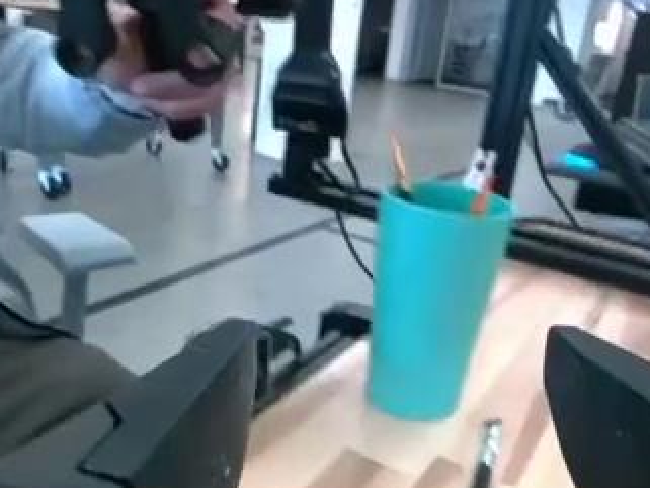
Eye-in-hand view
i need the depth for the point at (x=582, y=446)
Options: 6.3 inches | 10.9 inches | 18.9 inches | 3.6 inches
3.6 inches
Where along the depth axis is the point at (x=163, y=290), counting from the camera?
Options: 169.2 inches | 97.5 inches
97.5 inches
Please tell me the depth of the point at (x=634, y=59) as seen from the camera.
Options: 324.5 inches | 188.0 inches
188.0 inches
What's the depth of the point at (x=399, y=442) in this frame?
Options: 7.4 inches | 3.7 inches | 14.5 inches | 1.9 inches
14.5 inches
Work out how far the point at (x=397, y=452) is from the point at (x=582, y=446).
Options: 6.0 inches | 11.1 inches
11.1 inches
